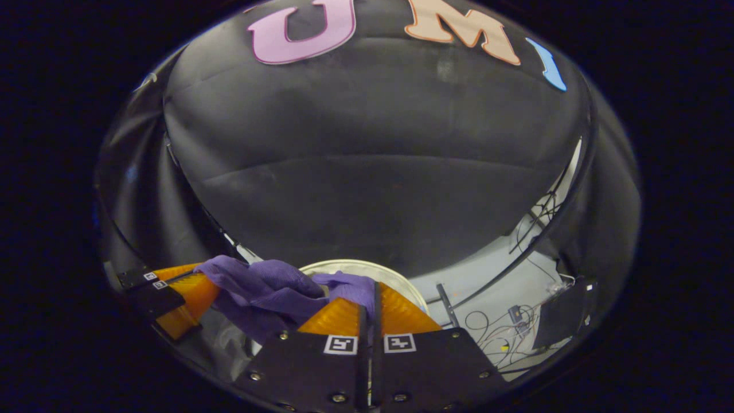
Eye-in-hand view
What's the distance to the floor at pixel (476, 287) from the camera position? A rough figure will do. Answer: Roughly 0.88 meters.
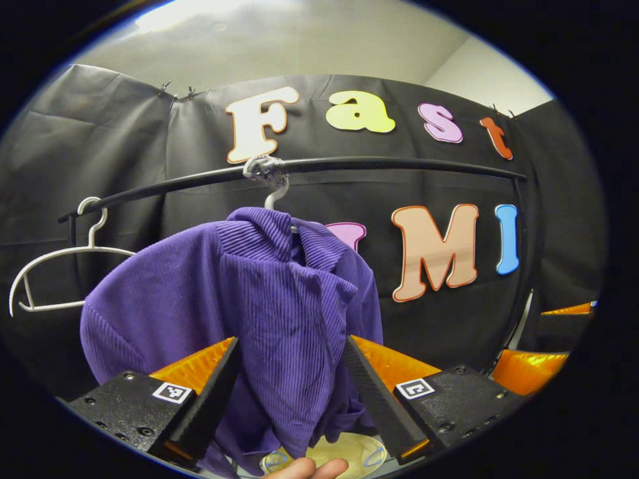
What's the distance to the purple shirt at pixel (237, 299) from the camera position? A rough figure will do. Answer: Roughly 0.16 meters.
